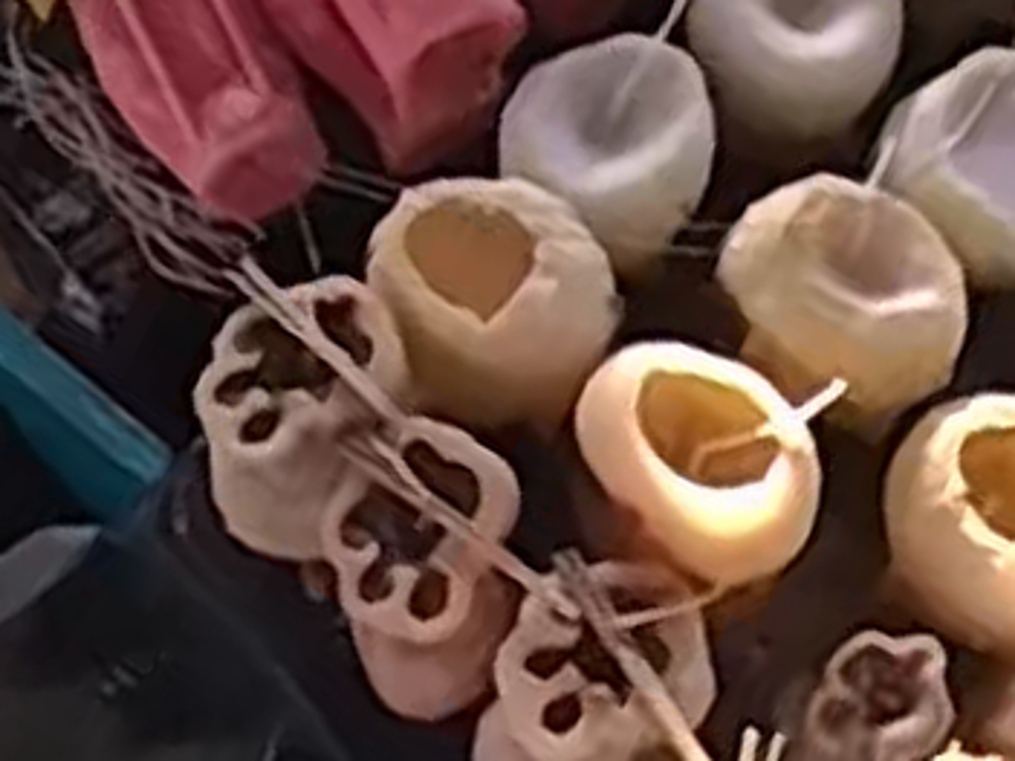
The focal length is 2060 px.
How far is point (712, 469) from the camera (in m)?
0.621
